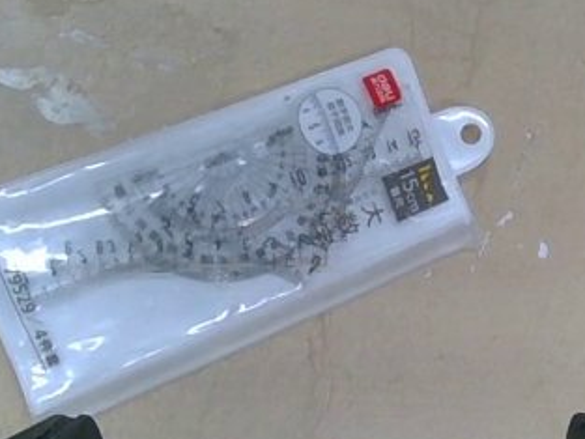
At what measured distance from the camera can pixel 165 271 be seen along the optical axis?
286 millimetres

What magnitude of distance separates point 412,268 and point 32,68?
0.153 metres

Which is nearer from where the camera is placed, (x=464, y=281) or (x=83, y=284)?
(x=83, y=284)

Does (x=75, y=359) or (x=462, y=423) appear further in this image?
(x=462, y=423)

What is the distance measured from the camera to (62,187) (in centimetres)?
28.0

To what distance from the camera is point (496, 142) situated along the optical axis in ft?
1.074

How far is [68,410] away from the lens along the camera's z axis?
276 millimetres

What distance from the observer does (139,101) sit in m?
0.291

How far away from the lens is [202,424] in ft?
0.946

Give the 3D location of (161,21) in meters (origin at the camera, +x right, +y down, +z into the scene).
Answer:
(-0.045, -0.069, 0.295)

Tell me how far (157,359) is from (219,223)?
0.053 m

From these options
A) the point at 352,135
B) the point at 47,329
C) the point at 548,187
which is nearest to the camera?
the point at 47,329

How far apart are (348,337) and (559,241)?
10.2cm

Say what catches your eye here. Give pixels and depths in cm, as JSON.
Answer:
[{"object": "white packet", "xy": [212, 251], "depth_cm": 29.1}]

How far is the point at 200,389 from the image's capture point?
0.289 meters

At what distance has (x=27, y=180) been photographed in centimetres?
27.8

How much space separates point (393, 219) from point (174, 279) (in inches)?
3.35

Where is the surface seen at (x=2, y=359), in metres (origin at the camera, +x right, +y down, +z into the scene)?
(-0.096, 0.047, 0.273)
